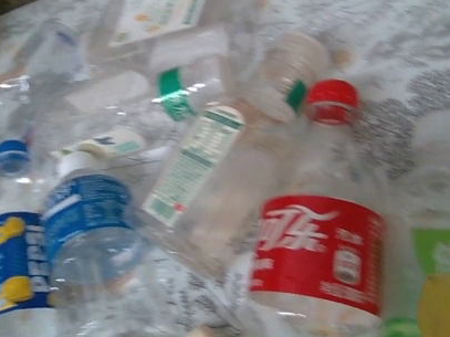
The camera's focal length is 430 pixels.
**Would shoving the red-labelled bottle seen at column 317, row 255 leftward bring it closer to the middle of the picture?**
yes

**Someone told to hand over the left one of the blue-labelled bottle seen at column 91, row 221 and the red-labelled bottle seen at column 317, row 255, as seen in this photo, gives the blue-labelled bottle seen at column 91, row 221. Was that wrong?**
no

